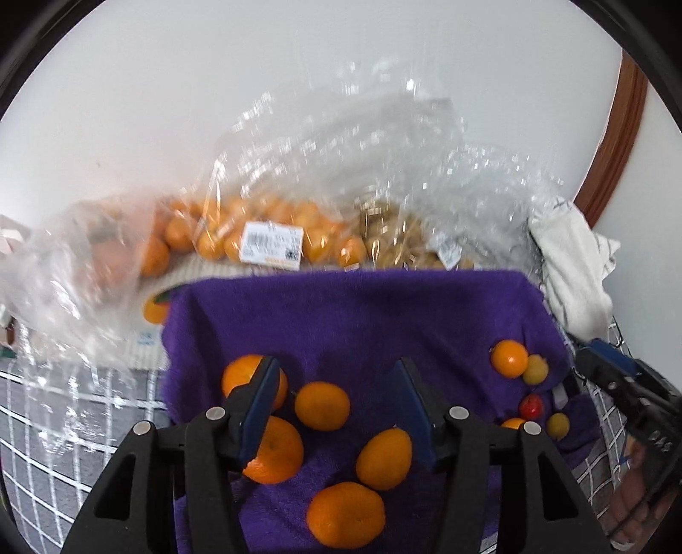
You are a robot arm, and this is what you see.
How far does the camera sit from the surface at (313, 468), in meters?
0.138 m
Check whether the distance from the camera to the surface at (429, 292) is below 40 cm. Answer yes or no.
yes
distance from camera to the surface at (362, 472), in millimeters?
123 mm
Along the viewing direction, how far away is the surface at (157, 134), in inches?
7.8 in
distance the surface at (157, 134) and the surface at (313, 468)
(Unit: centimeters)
35.0 cm
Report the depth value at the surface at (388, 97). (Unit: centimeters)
22.2 cm
